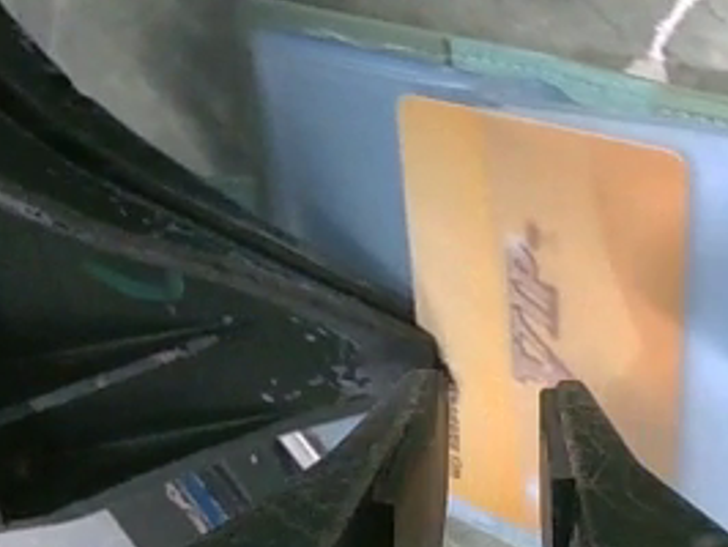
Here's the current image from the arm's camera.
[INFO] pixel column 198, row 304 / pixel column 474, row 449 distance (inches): 2
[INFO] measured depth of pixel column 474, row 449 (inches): 8
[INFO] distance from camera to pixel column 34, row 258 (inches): 7
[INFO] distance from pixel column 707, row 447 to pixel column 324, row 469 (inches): 3
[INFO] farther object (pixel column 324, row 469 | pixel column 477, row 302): pixel column 477, row 302
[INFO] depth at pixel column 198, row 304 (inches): 7
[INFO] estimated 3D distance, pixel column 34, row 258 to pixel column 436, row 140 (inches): 3
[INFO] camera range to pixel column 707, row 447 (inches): 7
